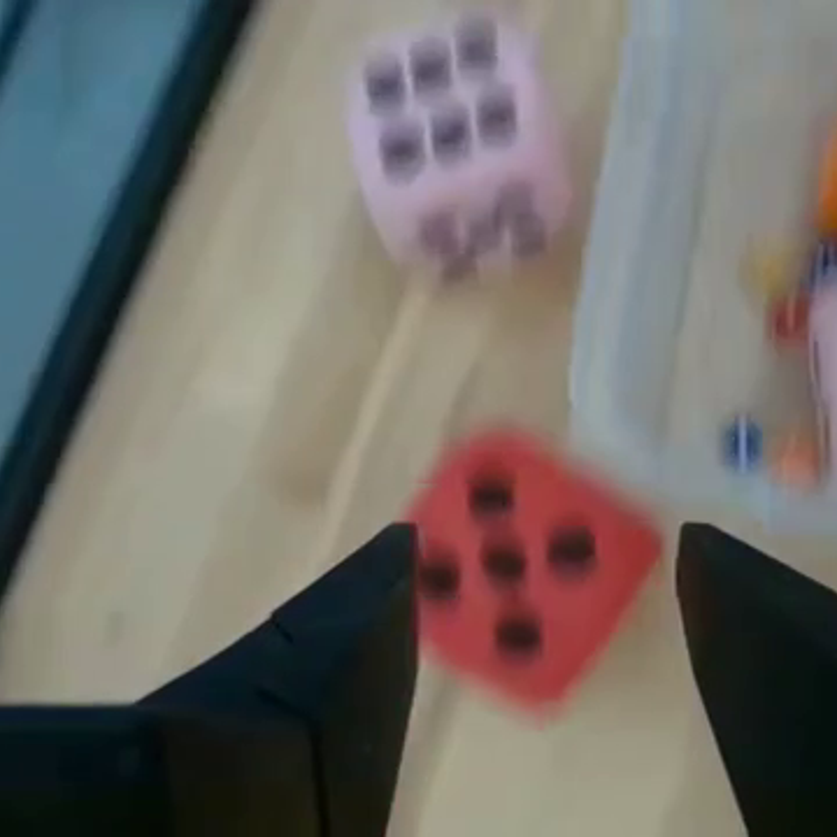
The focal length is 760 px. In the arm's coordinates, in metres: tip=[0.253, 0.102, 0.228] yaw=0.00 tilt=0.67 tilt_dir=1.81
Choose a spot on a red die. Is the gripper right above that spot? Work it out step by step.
Red die: at (540, 549)
Spot straight below the gripper: (584, 614)
Gap right in the image ≈ -0.013 m
Gap up in the image ≈ 0.020 m
Image right, in the arm's axes = (cos(yaw), sin(yaw)) = (cos(0.00), sin(0.00)) = (1.000, 0.000)
Image up, in the arm's axes = (-sin(yaw), cos(yaw)) = (0.000, 1.000)
Move = gap right × image right + gap up × image up = -0.013 × (1.000, 0.000) + 0.020 × (0.000, 1.000) = (-0.013, 0.020) m
Target = tip + move = (0.253, 0.102) + (-0.013, 0.020) = (0.240, 0.122) m
Length of the move = √((-0.013)² + 0.020²) = 0.024 m
Lined up (within 0.02 m)? 0.024 ≥ 0.02, so no
